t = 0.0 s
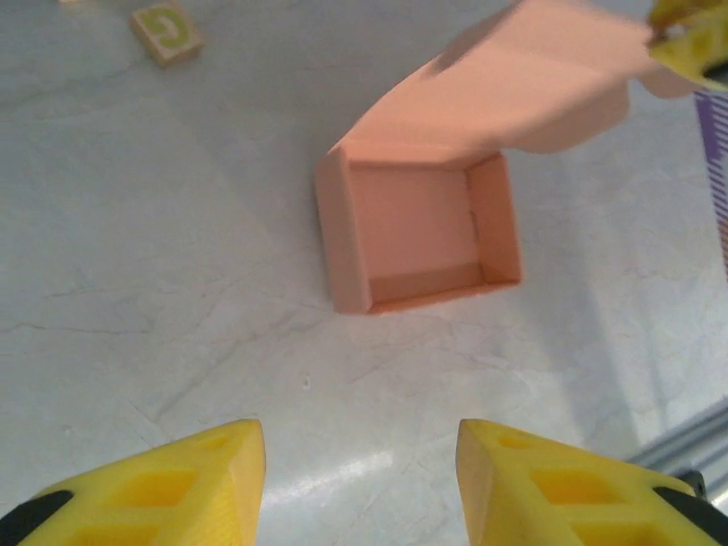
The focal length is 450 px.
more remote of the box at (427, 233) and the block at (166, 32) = box
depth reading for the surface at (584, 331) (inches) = 17.2
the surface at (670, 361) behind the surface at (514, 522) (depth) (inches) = 17.3
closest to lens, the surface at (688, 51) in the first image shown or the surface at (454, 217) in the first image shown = surface at (688, 51) in the first image shown
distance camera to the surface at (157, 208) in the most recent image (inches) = 10.5
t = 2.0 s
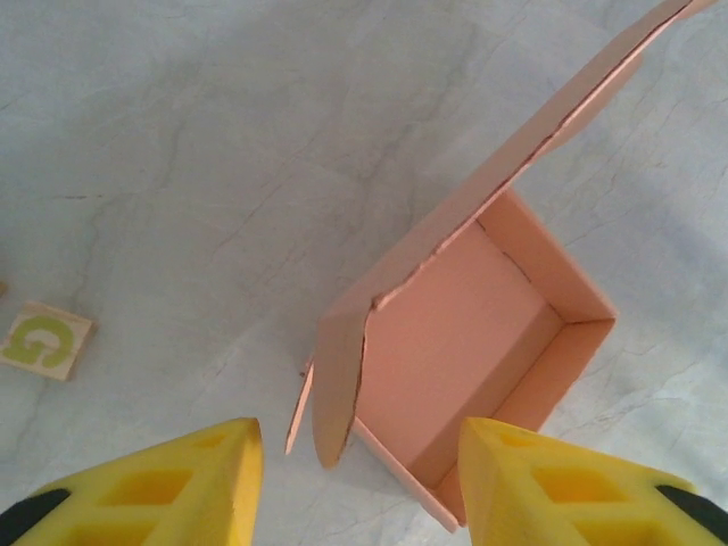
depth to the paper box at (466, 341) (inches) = 10.6
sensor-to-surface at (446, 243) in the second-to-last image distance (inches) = 14.3
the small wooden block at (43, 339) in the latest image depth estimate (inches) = 7.9
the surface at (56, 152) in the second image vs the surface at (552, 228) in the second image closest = surface at (56, 152) in the second image
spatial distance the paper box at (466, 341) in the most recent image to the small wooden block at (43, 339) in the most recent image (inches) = 8.6
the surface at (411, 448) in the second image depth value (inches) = 9.8
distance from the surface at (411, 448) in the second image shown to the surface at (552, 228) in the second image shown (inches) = 6.8
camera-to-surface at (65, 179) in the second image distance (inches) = 9.0
